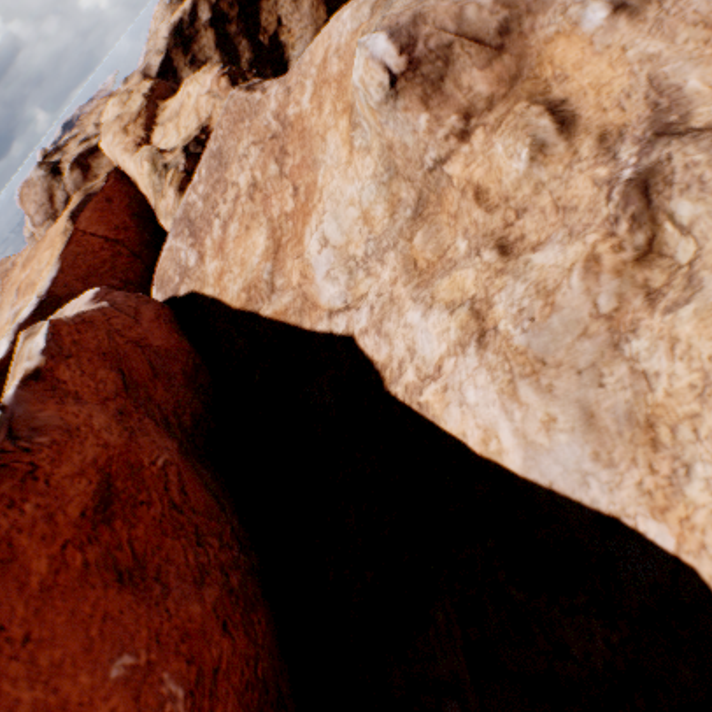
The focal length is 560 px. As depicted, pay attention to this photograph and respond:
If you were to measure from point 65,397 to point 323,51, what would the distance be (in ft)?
42.3

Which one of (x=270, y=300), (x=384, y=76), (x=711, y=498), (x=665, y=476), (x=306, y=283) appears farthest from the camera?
(x=270, y=300)

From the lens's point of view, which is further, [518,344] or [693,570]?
[518,344]

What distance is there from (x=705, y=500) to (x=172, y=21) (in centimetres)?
4703

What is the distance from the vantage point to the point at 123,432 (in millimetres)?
13347

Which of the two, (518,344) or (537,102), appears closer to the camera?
(518,344)

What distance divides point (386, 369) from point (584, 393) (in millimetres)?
5466

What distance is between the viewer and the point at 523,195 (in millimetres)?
11959

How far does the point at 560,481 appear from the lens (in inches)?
389

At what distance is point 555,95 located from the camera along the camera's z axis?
11.9 m

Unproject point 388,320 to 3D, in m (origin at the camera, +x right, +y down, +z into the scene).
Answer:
(0.86, -1.00, 14.60)

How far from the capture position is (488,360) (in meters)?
11.3

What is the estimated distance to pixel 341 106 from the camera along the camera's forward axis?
664 inches

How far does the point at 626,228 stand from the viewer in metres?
9.92

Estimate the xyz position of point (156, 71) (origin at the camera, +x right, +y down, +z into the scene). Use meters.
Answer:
(-15.50, -22.31, 42.37)

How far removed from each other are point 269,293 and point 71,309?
24.6 ft

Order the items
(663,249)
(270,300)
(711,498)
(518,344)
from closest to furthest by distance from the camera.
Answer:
(711,498), (663,249), (518,344), (270,300)

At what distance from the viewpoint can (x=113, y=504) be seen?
11.2 m

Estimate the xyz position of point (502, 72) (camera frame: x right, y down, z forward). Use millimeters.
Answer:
(3481, -6758, 12629)

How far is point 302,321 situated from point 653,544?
464 inches

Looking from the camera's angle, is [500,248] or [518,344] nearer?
[518,344]

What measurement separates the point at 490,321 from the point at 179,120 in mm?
28477

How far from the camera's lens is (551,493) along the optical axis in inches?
390
